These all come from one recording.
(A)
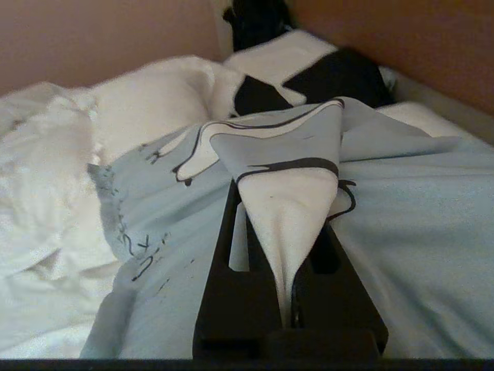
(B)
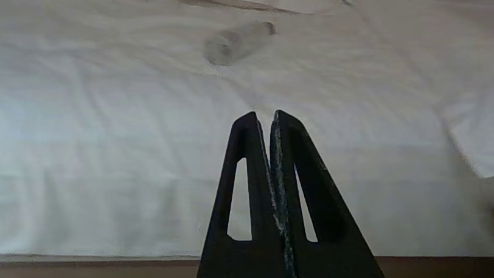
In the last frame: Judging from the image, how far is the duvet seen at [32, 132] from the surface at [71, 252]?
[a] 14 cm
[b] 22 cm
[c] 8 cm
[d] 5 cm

b

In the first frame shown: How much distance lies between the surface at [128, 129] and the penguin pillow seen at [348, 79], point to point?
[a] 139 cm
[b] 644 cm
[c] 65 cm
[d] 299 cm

c

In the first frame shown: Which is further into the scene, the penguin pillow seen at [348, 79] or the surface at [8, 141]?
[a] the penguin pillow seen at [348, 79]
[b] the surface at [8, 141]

b

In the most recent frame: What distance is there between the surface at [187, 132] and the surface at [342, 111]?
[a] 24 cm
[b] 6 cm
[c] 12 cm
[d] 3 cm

a

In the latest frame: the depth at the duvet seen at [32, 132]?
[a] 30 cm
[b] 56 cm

b

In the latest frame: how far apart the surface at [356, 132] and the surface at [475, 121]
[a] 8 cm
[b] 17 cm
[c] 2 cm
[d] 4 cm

b

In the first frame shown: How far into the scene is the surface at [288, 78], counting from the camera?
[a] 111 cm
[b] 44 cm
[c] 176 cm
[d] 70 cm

a

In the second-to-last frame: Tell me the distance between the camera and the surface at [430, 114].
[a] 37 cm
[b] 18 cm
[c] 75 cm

c

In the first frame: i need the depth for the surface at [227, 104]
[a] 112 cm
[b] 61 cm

a

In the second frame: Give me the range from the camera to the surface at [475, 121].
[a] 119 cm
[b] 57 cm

b

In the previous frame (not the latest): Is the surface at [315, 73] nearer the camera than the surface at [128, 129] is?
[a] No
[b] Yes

a

